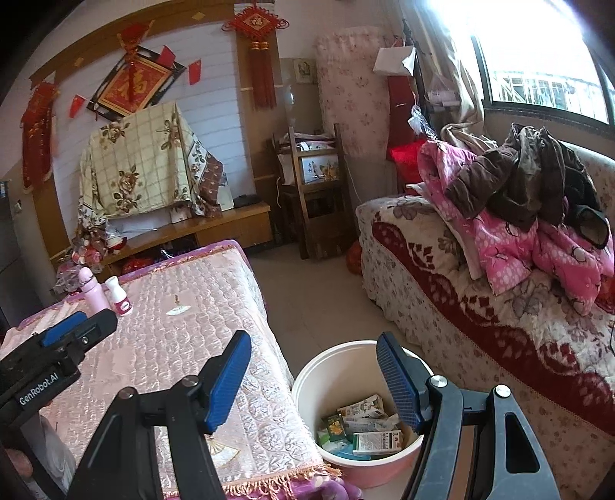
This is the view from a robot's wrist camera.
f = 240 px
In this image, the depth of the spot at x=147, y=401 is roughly 6.2 cm.
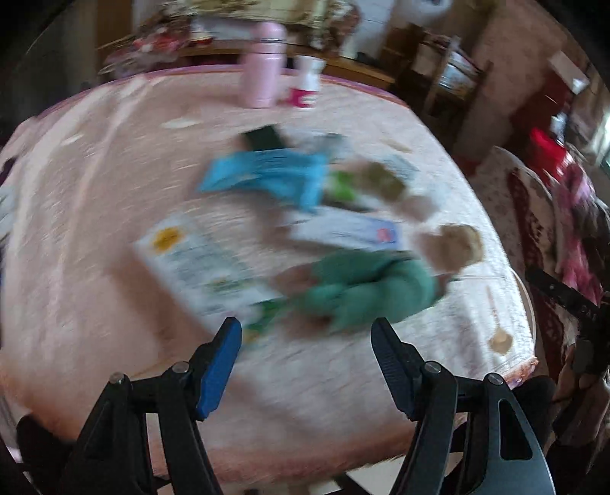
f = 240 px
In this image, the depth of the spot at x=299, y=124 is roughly 35.8 cm.
